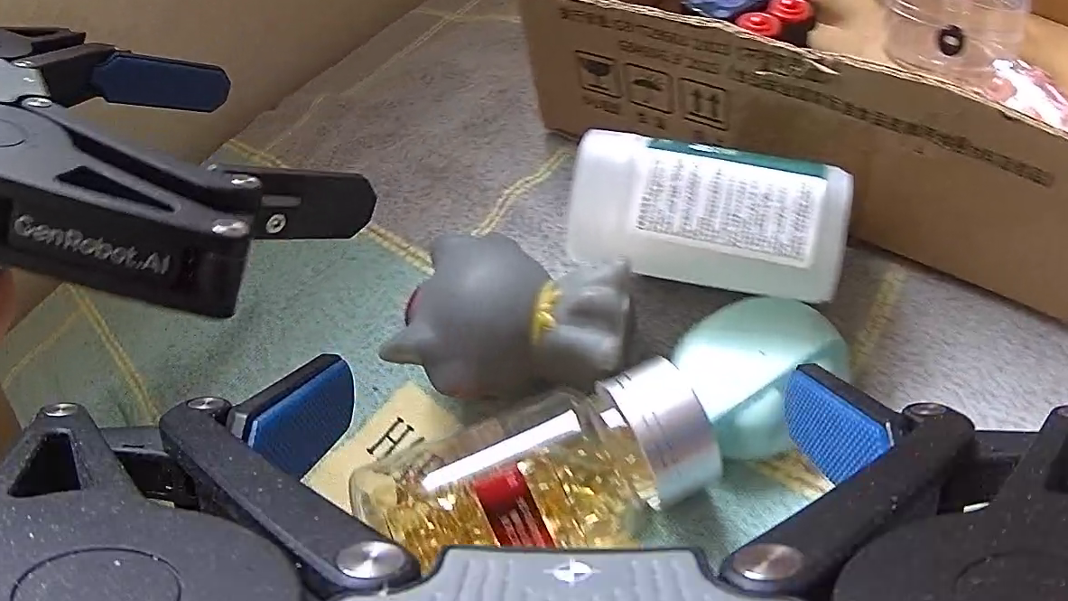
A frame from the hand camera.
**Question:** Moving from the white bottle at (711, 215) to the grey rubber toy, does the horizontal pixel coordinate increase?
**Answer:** No

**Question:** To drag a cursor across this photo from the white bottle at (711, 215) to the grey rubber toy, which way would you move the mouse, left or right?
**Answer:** Left

